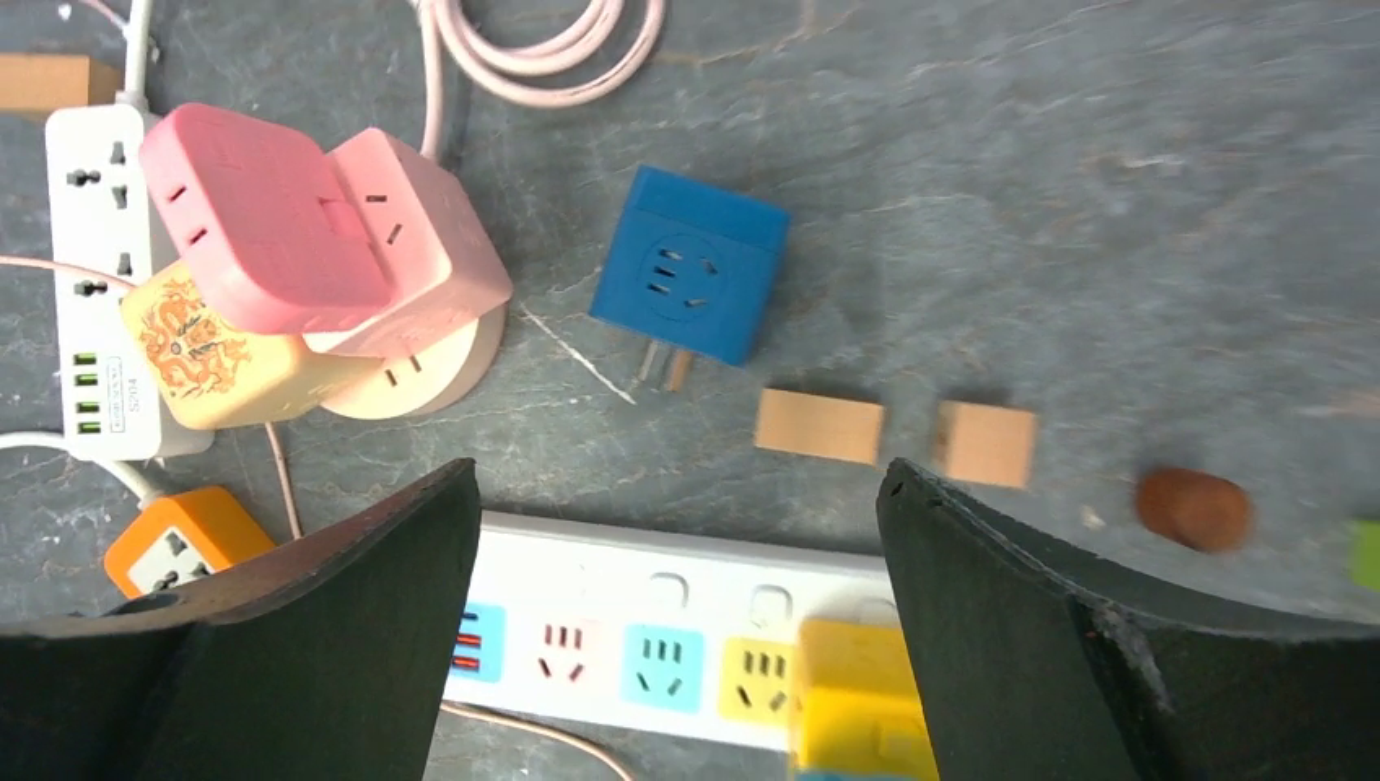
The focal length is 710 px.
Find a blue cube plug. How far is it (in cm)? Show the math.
Pixel: (697, 248)
Edges: (612, 240), (768, 290)
Size in pixels = sqrt((768 - 612)**2 + (290 - 240)**2) = 164 px
Real size ~ 5.9 cm
Distance from the camera = focal length * real size / size in pixels = 710 * 5.9 / 164 = 25.5 cm
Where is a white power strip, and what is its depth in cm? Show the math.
Pixel: (630, 625)
Edges: (661, 731), (685, 536)
Size in pixels = sqrt((685 - 661)**2 + (731 - 536)**2) = 196 px
Real size ~ 8.0 cm
Distance from the camera = focal length * real size / size in pixels = 710 * 8.0 / 196 = 29.0 cm
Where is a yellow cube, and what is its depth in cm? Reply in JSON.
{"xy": [860, 736], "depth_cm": 21.7}
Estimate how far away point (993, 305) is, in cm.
29.5
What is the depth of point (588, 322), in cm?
31.7
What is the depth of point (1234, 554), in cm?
28.7
